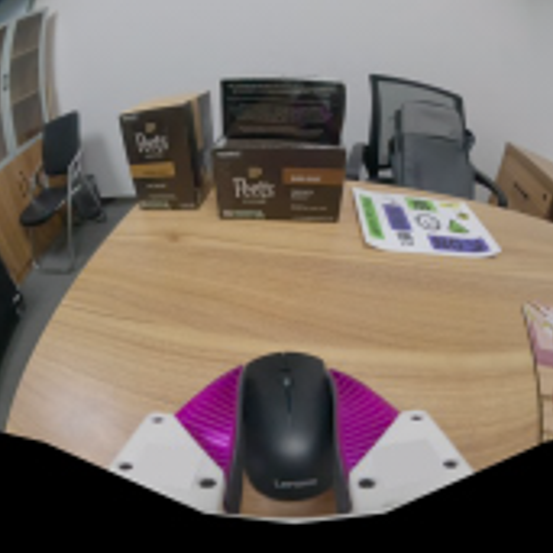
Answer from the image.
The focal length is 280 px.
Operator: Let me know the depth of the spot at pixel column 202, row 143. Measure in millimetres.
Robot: 329 millimetres
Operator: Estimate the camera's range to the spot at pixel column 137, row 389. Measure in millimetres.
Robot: 192 millimetres
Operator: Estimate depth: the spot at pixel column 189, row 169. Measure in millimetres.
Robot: 319 millimetres
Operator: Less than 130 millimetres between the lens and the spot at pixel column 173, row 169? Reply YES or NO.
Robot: NO
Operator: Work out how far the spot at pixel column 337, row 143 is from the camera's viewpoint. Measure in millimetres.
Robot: 275 millimetres
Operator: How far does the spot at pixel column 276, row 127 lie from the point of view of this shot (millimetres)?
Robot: 272 millimetres
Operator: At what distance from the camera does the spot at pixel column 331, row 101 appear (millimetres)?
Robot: 243 millimetres
